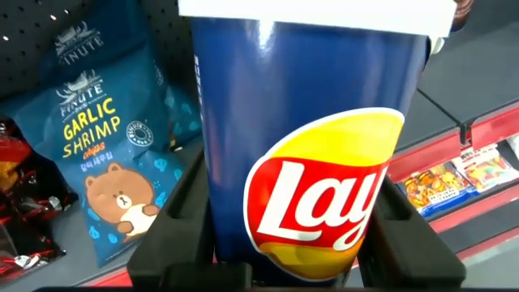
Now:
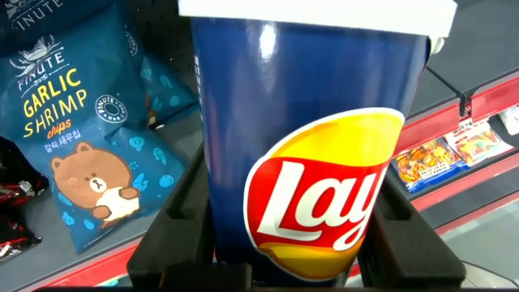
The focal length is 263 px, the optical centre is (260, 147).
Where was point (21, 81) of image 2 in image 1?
[64, 108]
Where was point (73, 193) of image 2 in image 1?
[101, 209]
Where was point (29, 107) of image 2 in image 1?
[69, 131]
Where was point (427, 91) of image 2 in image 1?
[428, 119]
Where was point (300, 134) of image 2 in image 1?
moved
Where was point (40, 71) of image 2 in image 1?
[81, 100]
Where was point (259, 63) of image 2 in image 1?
moved
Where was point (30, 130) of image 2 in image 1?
[68, 151]
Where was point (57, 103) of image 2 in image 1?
[94, 128]
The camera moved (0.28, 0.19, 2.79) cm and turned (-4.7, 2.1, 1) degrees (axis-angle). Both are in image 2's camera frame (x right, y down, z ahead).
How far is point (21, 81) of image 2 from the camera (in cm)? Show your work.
Same point in image 1: (64, 108)
Lens distortion: small
Corrected for the turn = (64, 108) rotated by (4.7, -2.1, -1) degrees = (44, 88)
Disparity in x = 44 − 21 = 23 px
Pixels from centre = 44 − 260 = -216 px
Depth = (focal length × move right − pixels from centre × move ahead) / disparity = (263 × 0.28 − (-216) × 2.79) / 23 = (73.64 − (-602.64)) / 23 = 676.28 / 23 = 29.4 cm
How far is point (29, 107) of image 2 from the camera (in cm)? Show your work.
Same point in image 1: (69, 131)
Lens distortion: small
Corrected for the turn = (69, 131) rotated by (4.7, -2.1, -1) degrees = (52, 112)
Disparity in x = 52 − 29 = 23 px
Pixels from centre = 52 − 260 = -208 px
Depth = (focal length × move right − pixels from centre × move ahead) / disparity = (263 × 0.28 − (-208) × 2.79) / 23 = (73.64 − (-580.32)) / 23 = 653.96 / 23 = 28.4 cm
